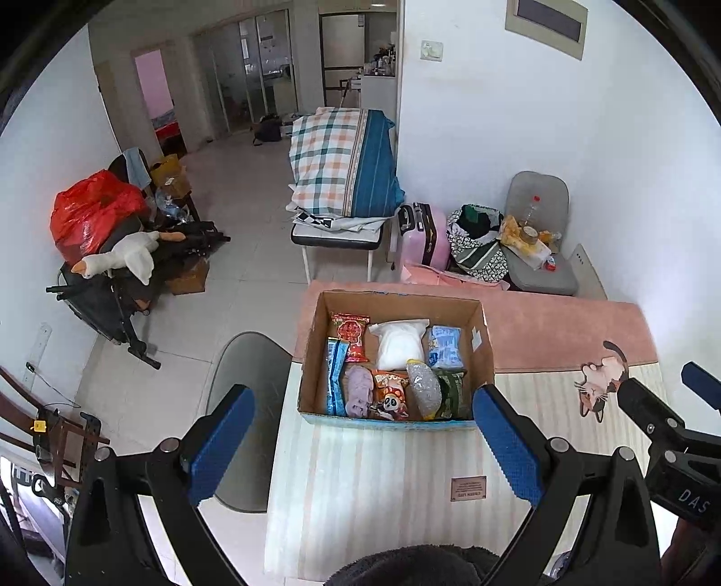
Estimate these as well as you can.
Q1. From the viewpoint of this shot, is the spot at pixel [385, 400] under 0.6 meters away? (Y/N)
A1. Y.

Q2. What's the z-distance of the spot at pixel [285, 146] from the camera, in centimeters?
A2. ~286.7 centimeters.

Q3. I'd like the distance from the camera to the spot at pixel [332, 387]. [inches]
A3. ~19.7 inches.

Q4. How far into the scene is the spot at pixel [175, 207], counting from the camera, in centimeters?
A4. ~150.9 centimeters.

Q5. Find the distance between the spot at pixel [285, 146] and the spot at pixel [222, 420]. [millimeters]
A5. ~3525 millimeters.

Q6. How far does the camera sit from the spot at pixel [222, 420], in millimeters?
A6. ~84 millimeters.

